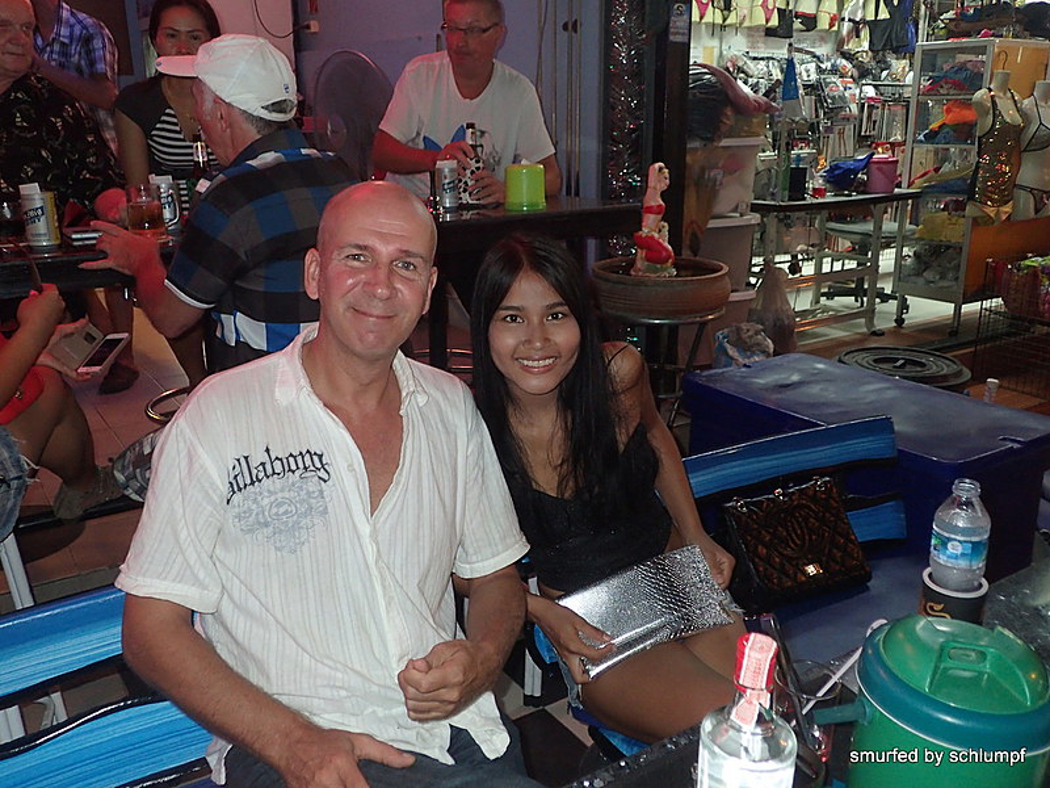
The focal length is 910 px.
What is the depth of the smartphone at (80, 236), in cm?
199.0
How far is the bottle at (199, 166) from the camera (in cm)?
220.0
